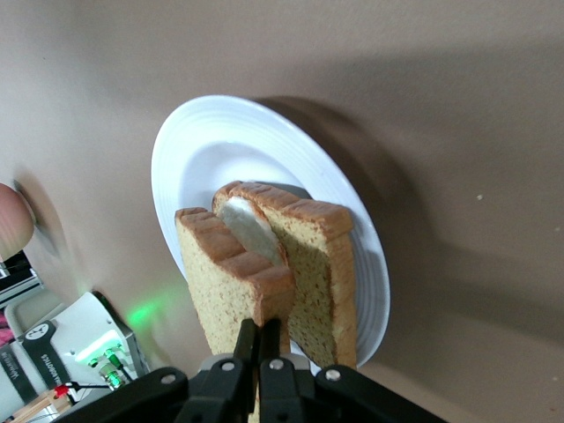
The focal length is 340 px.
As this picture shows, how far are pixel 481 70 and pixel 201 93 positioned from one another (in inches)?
7.53

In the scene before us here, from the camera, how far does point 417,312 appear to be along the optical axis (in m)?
0.217

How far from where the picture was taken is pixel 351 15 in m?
0.169

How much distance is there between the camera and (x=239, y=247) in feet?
0.619

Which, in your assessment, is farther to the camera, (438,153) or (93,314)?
(93,314)

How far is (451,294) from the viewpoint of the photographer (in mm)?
197

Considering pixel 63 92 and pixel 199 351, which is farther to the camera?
pixel 199 351

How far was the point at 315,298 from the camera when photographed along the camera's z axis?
0.198 m

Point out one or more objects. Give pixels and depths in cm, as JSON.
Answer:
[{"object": "egg slice", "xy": [249, 229], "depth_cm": 22.7}]

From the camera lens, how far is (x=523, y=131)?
14.4 centimetres

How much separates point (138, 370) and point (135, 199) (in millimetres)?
471

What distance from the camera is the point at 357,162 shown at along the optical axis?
200mm

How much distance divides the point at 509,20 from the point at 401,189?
8.8cm

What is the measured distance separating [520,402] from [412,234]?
0.116 meters

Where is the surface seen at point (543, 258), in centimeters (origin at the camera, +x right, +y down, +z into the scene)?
(12.2, 2.1, 15.9)

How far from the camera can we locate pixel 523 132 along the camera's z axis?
144mm

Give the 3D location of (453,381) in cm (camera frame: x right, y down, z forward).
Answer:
(11.1, 11.0, 22.1)

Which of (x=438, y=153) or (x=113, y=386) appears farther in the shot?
(x=113, y=386)
